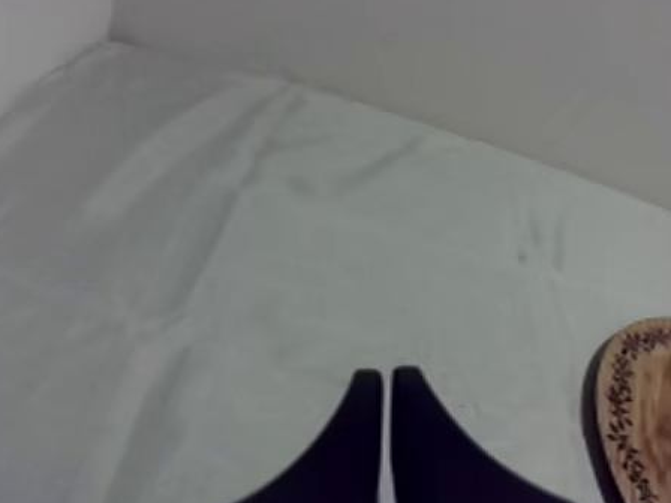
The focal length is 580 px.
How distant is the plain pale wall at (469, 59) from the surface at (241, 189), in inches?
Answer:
About 12.6 inches
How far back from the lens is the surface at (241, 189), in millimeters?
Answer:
About 485 millimeters
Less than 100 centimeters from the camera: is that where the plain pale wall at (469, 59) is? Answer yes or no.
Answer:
Yes
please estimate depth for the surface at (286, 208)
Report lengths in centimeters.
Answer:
About 47.8 centimeters
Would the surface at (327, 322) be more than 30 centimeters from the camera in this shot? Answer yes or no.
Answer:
Yes
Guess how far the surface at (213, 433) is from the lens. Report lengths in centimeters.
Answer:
About 30.4 centimeters
